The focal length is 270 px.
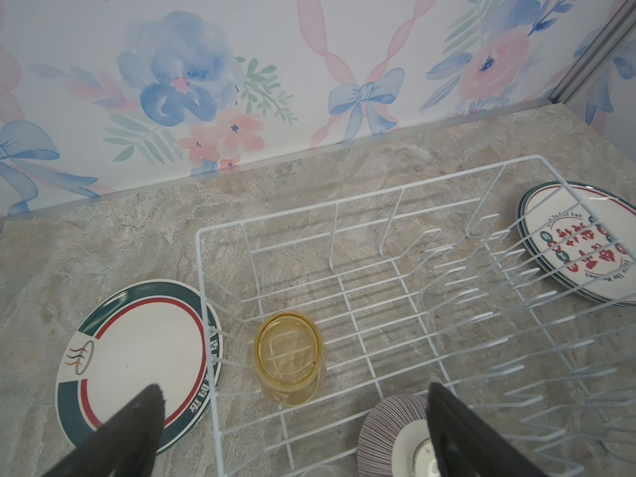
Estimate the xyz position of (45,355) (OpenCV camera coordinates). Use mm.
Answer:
(-338, 136, 299)

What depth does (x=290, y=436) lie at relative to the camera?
289 mm

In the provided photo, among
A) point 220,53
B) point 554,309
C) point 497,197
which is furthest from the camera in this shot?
point 497,197

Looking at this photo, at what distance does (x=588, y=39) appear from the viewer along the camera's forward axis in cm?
59.3

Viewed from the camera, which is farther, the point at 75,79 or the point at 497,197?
the point at 497,197

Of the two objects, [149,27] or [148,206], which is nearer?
[149,27]

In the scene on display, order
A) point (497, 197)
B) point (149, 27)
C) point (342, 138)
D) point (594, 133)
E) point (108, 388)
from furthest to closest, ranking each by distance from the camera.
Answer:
point (594, 133)
point (342, 138)
point (497, 197)
point (149, 27)
point (108, 388)

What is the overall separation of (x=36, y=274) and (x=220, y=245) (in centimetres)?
26.0

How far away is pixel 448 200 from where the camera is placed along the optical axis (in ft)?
1.579

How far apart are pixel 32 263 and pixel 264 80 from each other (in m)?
0.426

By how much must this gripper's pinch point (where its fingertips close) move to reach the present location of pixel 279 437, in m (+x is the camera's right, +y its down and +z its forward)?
(-0.034, 0.153, 0.195)

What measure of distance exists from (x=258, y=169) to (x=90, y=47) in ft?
0.850

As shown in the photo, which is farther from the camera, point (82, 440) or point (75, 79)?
point (75, 79)

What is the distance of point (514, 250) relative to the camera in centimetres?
44.3

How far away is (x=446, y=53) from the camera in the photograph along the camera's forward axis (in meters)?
0.494

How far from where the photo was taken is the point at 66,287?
342mm

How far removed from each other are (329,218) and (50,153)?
1.399 ft

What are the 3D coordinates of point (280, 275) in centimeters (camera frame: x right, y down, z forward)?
(-5.7, 5.0, 38.2)

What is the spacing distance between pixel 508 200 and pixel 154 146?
23.73 inches

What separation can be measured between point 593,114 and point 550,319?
0.525 m

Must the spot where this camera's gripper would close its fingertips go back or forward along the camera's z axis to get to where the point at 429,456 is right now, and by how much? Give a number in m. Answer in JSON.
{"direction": "forward", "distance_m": 0.130}

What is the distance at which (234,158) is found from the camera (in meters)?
0.488

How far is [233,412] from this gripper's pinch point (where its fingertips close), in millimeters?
258

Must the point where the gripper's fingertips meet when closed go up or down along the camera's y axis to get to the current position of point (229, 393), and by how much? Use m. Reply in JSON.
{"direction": "down", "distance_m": 0.113}

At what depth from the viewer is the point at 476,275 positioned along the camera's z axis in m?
0.412

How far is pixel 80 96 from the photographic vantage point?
1.072 ft

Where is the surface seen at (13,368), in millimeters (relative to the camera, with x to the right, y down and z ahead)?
(-371, 147, 288)
